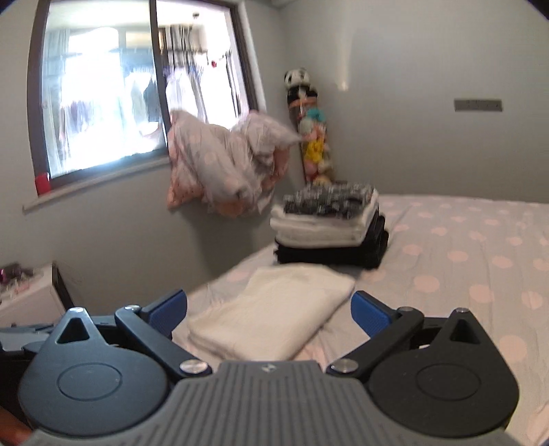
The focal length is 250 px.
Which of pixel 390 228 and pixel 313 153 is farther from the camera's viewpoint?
pixel 313 153

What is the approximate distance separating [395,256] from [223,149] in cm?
106.4

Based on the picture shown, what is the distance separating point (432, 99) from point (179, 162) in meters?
1.869

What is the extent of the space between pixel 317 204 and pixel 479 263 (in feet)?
1.634

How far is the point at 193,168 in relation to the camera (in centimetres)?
135.6

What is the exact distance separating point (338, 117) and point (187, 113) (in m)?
1.329

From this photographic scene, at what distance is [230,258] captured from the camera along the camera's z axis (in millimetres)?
1792

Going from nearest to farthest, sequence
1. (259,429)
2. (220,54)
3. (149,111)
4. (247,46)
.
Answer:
1. (259,429)
2. (149,111)
3. (247,46)
4. (220,54)

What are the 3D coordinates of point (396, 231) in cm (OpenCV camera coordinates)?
(45.9, -0.1, 85.7)

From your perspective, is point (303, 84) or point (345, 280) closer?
point (345, 280)

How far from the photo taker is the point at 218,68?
2.648m

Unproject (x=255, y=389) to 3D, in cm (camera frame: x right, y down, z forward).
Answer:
(-0.3, 3.4, 4.8)

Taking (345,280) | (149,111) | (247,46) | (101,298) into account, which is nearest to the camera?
(345,280)

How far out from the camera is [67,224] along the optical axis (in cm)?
100.5

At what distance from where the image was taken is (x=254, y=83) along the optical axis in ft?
6.316

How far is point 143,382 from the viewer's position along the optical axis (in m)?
0.047

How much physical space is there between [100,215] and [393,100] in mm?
2187

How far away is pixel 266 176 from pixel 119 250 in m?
1.124

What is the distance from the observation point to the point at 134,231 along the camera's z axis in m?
1.282

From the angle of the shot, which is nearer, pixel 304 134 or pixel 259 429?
pixel 259 429

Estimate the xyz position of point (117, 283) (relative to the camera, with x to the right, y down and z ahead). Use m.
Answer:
(-0.836, 0.288, 1.224)

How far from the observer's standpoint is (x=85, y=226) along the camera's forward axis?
108.0 centimetres

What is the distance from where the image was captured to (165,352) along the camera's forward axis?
61 mm
